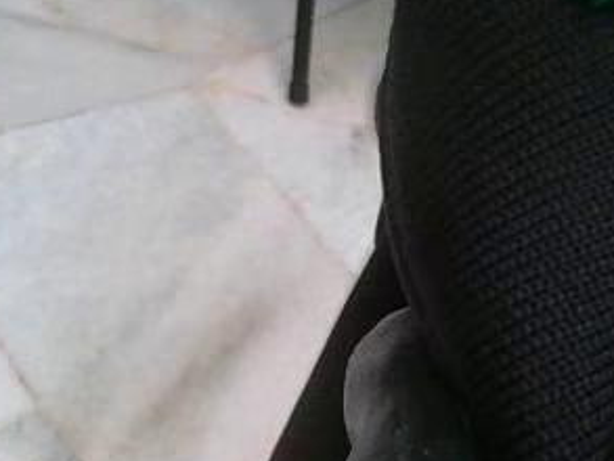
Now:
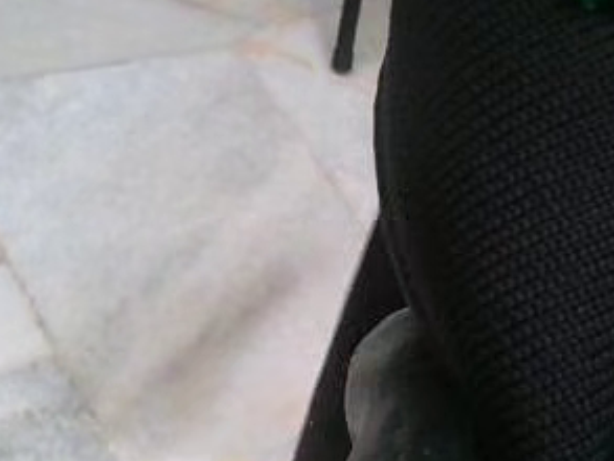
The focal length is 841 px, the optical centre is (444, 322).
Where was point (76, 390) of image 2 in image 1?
[63, 443]
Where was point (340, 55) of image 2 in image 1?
[296, 88]
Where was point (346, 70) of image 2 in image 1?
[303, 102]
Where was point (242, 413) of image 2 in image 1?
[229, 451]
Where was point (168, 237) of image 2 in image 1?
[141, 283]
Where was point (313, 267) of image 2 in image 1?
[286, 299]
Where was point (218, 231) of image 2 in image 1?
[190, 272]
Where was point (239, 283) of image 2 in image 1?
[216, 322]
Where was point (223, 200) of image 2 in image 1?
[192, 241]
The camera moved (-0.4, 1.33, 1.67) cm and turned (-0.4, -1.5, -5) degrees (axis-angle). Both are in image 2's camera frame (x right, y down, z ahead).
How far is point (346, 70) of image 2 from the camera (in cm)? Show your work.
In image 1: (303, 102)
Lens distortion: small
Without the rotation = (303, 102) rotated by (0.4, 1.5, 5) degrees = (345, 86)
Shift in y = 86 − 70 = 16 px
Pixels from centre = 86 − 322 = -236 px
Depth = (focal length × move down − pixels from centre × move ahead) / shift = (841 × 1.33 − (-236) × 1.67) / 16 = (1118.53 − (-394.12)) / 16 = 1512.65 / 16 = 94.5 cm
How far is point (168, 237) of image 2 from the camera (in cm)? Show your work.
In image 1: (141, 283)
Lens distortion: small
Without the rotation = (141, 283) rotated by (0.4, 1.5, 5) degrees = (170, 252)
Shift in y = 252 − 237 = 15 px
Pixels from centre = 252 − 322 = -70 px
Depth = (focal length × move down − pixels from centre × move ahead) / shift = (841 × 1.33 − (-70) × 1.67) / 15 = (1118.53 − (-116.9)) / 15 = 1235.43 / 15 = 82.4 cm
